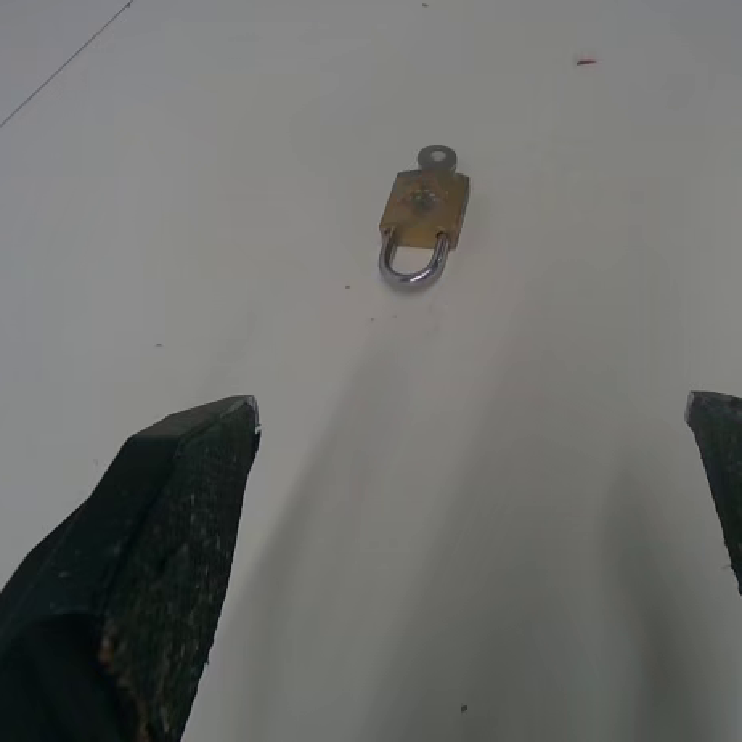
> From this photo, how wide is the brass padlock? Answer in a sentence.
Measured across, the brass padlock comes to 2.3 cm.
